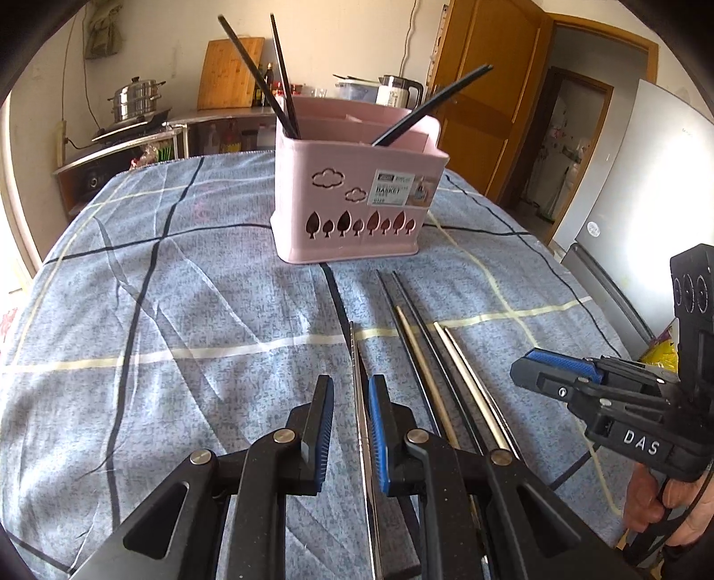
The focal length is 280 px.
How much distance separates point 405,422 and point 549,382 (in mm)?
98

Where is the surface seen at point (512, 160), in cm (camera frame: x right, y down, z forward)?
(108.2, -103.7, 142.9)

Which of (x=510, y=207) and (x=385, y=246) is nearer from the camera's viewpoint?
(x=385, y=246)

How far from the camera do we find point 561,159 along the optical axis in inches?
95.33

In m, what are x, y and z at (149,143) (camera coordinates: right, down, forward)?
(-0.893, -0.737, 0.772)

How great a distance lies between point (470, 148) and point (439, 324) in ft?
5.26

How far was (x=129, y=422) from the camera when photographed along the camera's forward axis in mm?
113

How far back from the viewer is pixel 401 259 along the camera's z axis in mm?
263

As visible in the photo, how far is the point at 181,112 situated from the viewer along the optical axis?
3.136 ft

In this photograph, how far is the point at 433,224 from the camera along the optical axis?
1.100 feet

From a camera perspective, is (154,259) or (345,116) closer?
(154,259)

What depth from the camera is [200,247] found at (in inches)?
8.91

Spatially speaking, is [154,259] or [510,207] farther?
[510,207]

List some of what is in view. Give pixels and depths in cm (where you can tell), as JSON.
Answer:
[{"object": "steel chopstick", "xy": [354, 348], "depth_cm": 18.4}, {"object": "pink utensil basket", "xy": [357, 201], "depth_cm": 21.7}, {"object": "cutting board", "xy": [230, 74]}, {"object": "steel pot", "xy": [136, 98]}]

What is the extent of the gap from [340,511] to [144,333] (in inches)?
6.82

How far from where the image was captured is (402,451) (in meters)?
0.07

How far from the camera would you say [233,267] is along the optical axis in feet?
0.71

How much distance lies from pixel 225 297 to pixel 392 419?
15.9 cm
